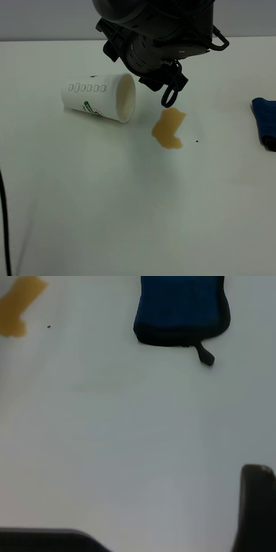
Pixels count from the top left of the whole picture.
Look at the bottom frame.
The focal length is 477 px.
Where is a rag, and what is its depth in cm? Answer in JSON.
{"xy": [181, 304], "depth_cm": 59.2}
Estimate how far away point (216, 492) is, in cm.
47.2
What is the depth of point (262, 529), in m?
0.093
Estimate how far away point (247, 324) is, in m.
0.584
